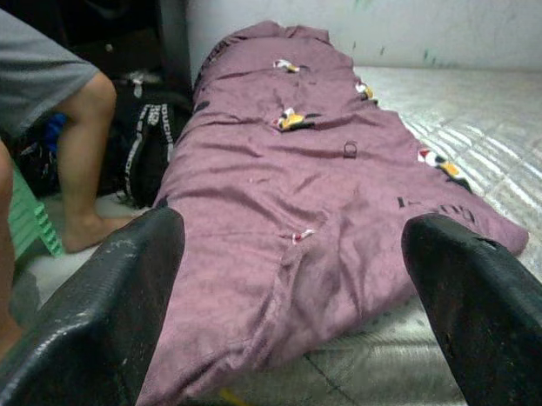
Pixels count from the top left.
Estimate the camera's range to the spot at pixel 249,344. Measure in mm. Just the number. 256
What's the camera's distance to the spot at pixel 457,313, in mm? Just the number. 75
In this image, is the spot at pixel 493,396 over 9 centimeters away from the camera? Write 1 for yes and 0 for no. 0
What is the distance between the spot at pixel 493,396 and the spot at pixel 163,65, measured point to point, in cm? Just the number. 120.0
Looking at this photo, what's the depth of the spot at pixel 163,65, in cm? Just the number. 110.7
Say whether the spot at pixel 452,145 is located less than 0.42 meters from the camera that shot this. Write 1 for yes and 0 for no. 0
